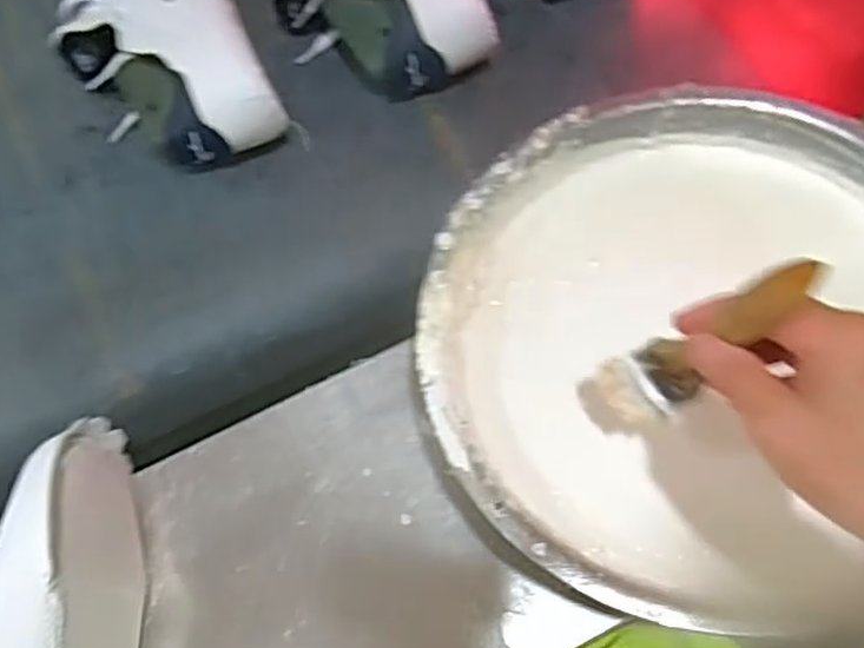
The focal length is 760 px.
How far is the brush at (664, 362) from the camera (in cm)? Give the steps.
Opposite edges: (585, 412), (824, 278)
Actual size parallel to the image plane ≈ 12.9 cm
Size in the image = √((824 − 585)² + (412 − 278)²) = 274 px
Distance = focal length × actual size / size in the image = 760 × 12.9 / 274 = 35.8 cm
